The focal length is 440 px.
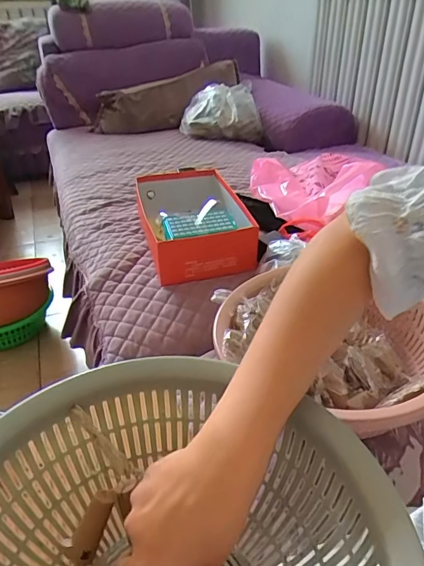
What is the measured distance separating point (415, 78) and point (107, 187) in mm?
938

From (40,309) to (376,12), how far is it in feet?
4.39

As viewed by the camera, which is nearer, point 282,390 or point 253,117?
point 282,390

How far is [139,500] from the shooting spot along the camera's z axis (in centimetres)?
28.7

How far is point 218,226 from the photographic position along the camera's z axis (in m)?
0.86

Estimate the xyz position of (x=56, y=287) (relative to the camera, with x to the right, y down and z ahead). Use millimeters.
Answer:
(-619, 16, 1737)

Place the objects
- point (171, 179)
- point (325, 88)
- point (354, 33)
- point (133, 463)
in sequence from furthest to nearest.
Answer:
1. point (325, 88)
2. point (354, 33)
3. point (171, 179)
4. point (133, 463)

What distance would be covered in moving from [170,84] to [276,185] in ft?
3.17

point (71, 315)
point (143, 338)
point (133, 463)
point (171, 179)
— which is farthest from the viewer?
point (171, 179)

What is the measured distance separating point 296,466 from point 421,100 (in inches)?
50.35

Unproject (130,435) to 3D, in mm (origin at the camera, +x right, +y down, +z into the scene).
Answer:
(-68, 128, 366)

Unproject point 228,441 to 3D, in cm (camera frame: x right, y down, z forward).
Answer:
(1.0, 9.9, 27.3)

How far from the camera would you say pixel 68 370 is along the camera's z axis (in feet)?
4.25

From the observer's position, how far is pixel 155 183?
3.240 feet

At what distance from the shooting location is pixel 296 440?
1.059ft

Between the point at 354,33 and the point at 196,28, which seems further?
the point at 196,28

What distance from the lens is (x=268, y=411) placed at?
28.2 cm

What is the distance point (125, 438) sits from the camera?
0.36 meters

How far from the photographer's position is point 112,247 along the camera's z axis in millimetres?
924

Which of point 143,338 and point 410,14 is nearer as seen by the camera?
point 143,338

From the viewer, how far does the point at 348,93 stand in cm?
152.3

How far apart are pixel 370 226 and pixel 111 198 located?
0.96m

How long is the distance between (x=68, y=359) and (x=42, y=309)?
7.33 inches
